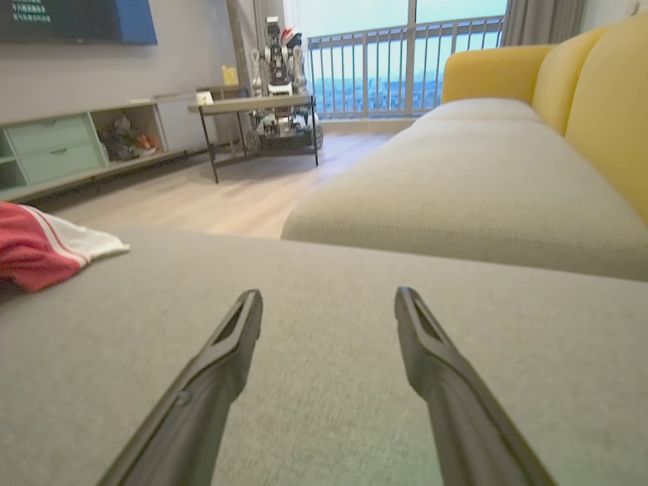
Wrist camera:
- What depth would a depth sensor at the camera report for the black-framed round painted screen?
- I can't find the black-framed round painted screen in this picture.
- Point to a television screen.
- <53, 19>
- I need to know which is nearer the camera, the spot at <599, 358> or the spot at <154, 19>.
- That's the spot at <599, 358>.
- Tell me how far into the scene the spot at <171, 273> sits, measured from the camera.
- It's 308 mm away.
